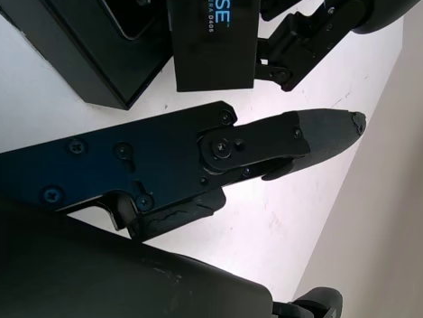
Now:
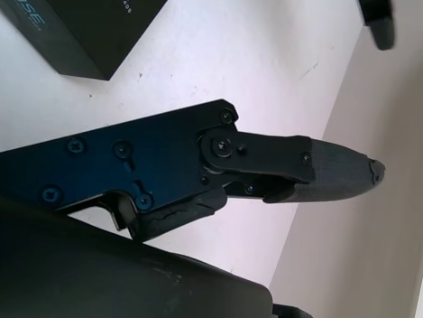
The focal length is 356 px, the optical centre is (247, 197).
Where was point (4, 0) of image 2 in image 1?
[36, 35]
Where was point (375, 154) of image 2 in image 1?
[405, 184]
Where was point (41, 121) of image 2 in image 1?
hidden
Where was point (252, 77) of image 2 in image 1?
[281, 104]
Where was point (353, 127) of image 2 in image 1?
[383, 155]
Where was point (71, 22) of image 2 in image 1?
[98, 58]
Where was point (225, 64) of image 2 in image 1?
[254, 92]
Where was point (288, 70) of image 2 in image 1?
[318, 97]
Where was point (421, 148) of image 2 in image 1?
out of view
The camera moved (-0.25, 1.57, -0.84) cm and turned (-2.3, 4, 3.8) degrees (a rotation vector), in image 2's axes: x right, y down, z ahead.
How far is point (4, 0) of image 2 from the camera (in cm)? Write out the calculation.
In image 1: (36, 35)
Lens distortion: small
Without the rotation = (36, 35) rotated by (2.3, -4, -3.8) degrees = (-15, 25)
Shift in y = 25 - 0 = 25 px
Pixels from centre = 25 - 197 = -172 px
Depth = (focal length * move down - pixels from centre * move ahead) / shift = (356 * 1.57 - (-172) * (-0.84)) / 25 = (558.92 - 144.48) / 25 = 414.44 / 25 = 16.6 cm
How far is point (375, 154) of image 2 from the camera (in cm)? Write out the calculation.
In image 1: (405, 184)
Lens distortion: small
Without the rotation = (405, 184) rotated by (2.3, -4, -3.8) degrees = (375, 161)
Shift in y = 161 - 154 = 7 px, too small to triangulate
Depth: about 70.6 cm
